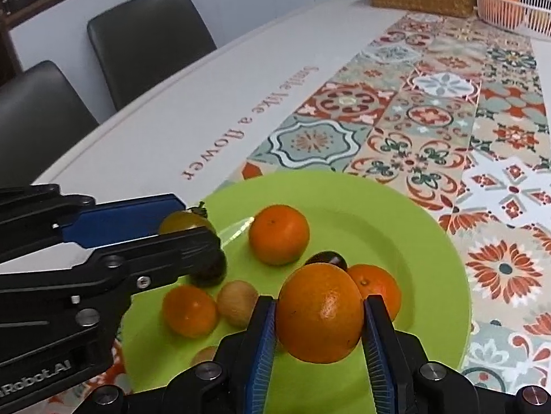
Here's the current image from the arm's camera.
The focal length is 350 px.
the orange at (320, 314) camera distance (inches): 4.1
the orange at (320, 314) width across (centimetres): 2.9
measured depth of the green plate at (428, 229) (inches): 8.9
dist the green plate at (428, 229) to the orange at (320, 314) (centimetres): 14.3
